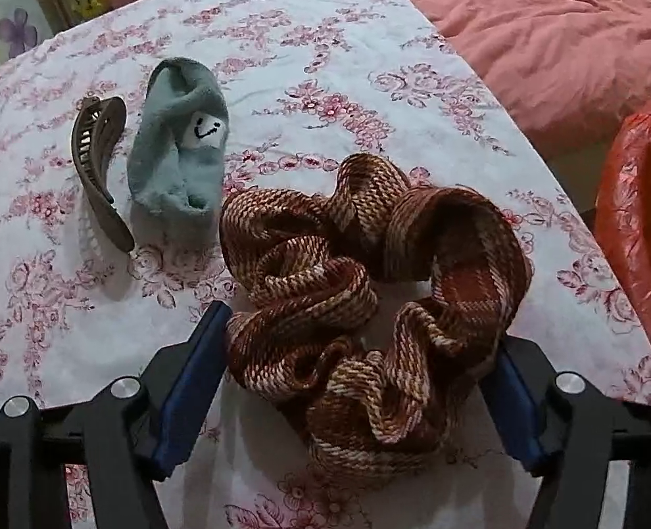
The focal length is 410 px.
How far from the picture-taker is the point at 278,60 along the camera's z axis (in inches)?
8.59

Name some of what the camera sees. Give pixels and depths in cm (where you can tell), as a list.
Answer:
- brown woven scrunchie (375, 294)
- grey-blue sock (181, 156): 16.8 cm

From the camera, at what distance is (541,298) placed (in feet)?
0.41

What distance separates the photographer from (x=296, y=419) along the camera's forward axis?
11.2 cm

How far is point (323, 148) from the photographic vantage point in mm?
174

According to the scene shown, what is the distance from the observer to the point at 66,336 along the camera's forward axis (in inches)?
5.57

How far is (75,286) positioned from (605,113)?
0.75 meters

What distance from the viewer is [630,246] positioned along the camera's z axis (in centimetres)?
13.7

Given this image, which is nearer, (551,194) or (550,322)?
(550,322)

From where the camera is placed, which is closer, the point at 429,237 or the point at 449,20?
the point at 429,237

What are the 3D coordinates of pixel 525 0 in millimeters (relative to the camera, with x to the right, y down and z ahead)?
(476, -612, 728)

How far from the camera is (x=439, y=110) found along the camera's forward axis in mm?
178

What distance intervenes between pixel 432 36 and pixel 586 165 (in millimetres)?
544

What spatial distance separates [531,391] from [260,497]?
81mm

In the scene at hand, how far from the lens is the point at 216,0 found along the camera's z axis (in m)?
0.29

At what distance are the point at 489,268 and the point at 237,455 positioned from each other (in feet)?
0.30

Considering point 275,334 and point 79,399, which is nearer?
point 275,334

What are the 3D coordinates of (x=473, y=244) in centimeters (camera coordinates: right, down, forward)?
(3.6, -0.4, 9.6)
